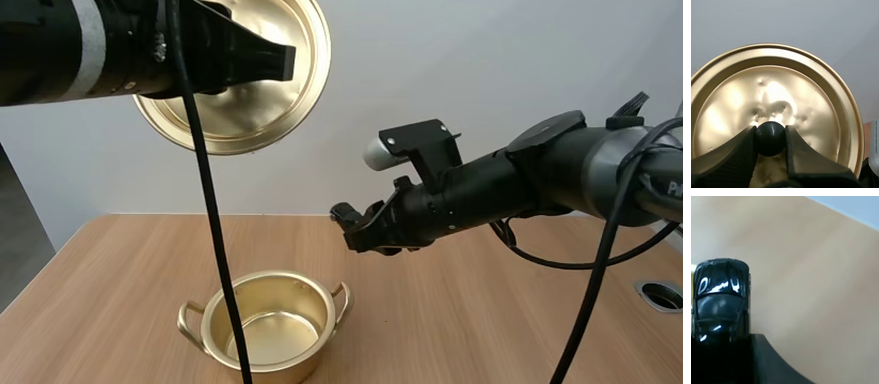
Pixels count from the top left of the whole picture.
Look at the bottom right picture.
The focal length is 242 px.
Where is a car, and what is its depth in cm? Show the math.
Location: (721, 307)
Opposite edges: (691, 332), (748, 333)
Size in the image = sqrt((748 - 691)^2 + (333 - 332)^2) = 57 px
True size: about 2.8 cm
Depth = focal length * true size / size in the image = 242 * 2.8 / 57 = 11.9 cm
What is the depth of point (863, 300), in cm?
30.6
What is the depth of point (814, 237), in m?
0.378
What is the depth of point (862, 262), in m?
0.338
